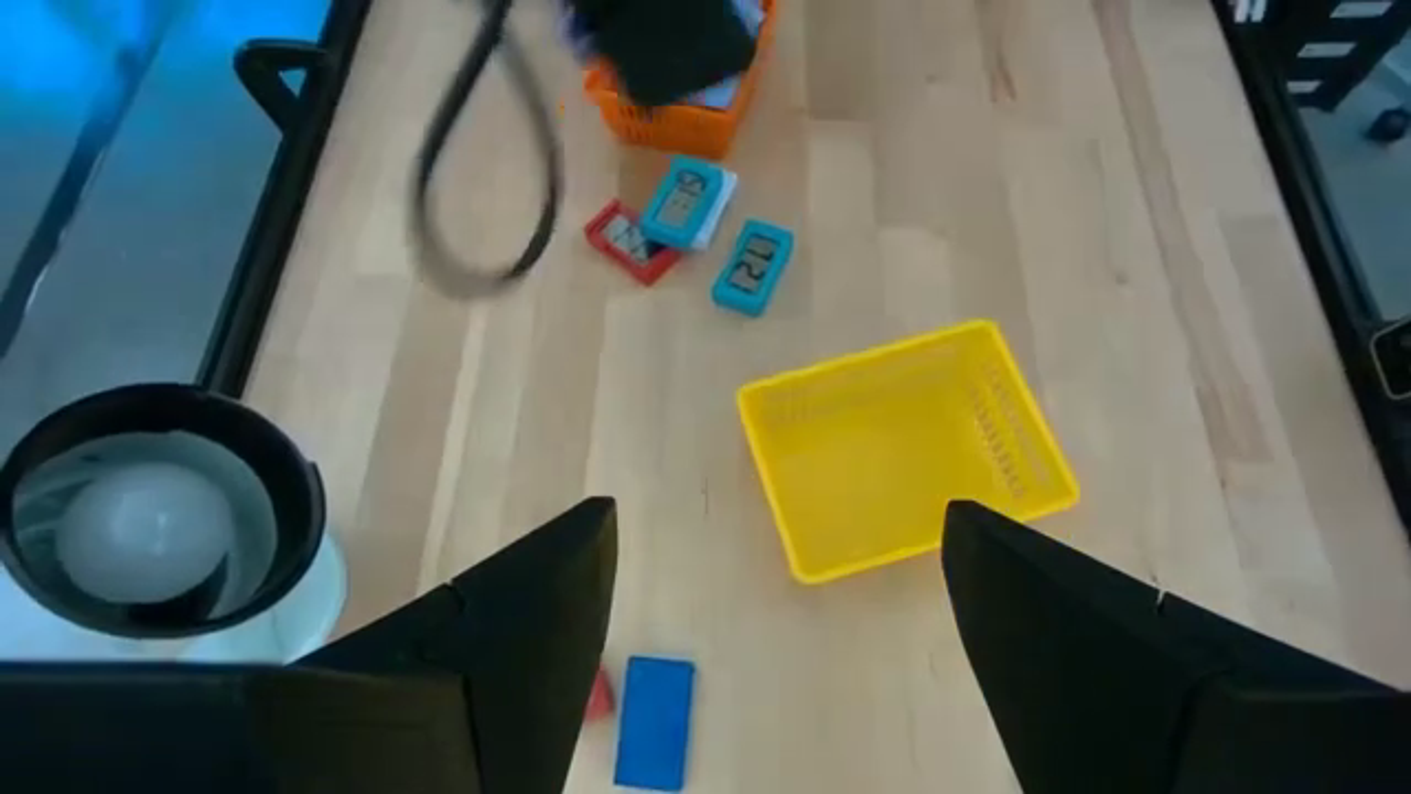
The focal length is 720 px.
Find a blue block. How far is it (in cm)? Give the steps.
Pixel: (653, 724)
Edges: (619, 721), (688, 727)
Apparent span = √((688 − 619)² + (727 − 721)²) = 69 px
Physical span ≈ 3.5 cm
Depth = focal length × physical span ÷ apparent span = 720 × 3.5 ÷ 69 = 36.5 cm
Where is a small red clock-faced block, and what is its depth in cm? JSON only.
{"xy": [644, 256], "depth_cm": 48.8}
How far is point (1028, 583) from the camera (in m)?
0.08
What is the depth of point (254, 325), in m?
0.49
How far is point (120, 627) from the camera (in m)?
0.26
